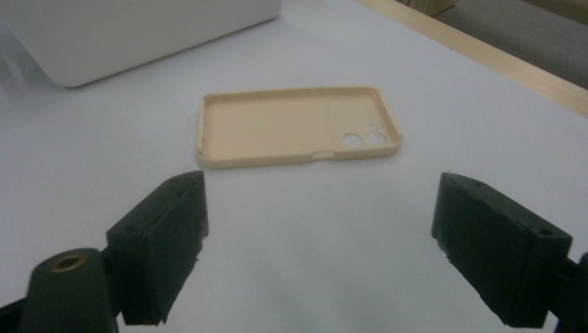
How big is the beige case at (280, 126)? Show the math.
True size ≈ 17.0 cm
Endpoints: (197, 133), (392, 119)
Apparent size = sqrt((392 - 197)^2 + (133 - 119)^2) = 196 px
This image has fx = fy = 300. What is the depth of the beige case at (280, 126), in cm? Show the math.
Depth = focal length * true size / apparent size = 300 * 17.0 / 196 = 26.0 cm
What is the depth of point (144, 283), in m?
0.065
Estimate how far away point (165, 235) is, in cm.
7.0
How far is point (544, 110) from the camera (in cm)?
29.6
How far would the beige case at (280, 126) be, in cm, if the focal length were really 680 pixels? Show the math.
Depth = focal length * true size / apparent size = 680 * 17.0 / 196 = 59.0 cm
